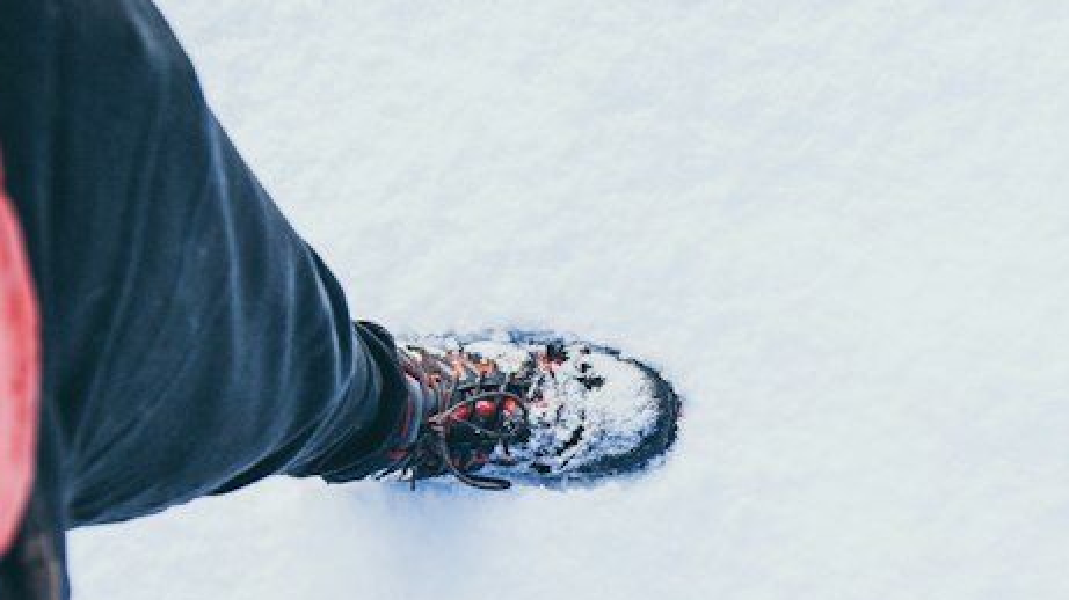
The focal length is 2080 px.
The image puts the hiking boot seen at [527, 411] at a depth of 4.6 ft.
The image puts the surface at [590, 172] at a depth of 4.8 ft.
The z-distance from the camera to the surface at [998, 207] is 4.7 ft.
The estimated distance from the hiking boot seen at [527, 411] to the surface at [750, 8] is 1.1 ft.
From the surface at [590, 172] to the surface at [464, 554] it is 0.9 ft.
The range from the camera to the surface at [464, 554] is 4.8 ft.
